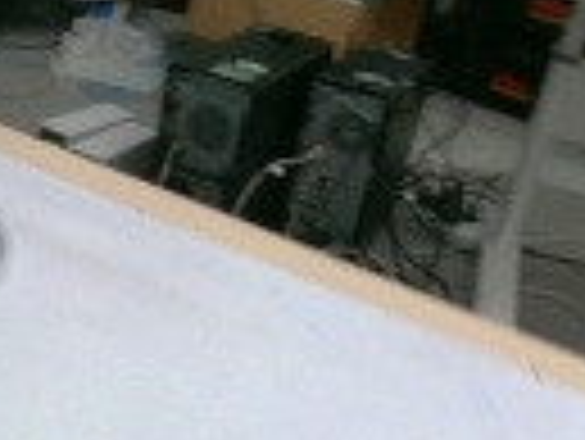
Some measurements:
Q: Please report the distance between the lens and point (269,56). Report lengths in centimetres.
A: Approximately 182.7 cm
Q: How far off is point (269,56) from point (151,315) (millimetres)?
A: Approximately 1443 mm
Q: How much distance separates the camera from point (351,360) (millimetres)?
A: Approximately 425 mm
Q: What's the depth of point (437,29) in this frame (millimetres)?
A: Approximately 2954 mm
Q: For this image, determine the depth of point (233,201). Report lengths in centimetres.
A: Approximately 179.8 cm
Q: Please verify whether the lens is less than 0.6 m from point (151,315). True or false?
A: True
